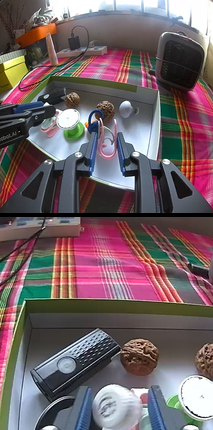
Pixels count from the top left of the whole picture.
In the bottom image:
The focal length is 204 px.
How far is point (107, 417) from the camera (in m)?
0.10
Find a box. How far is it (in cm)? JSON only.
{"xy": [135, 309], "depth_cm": 17.9}
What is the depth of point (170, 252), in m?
0.35
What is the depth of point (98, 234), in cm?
35.3
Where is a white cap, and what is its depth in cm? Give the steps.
Position in the image: (114, 406)
Edges: (92, 404), (142, 410)
Span in the image = √((142 - 92)² + (410 - 404)²) = 50 px
True span ≈ 2.8 cm
Distance = focal length × true span / span in the image = 204 × 2.8 / 50 = 11.4 cm
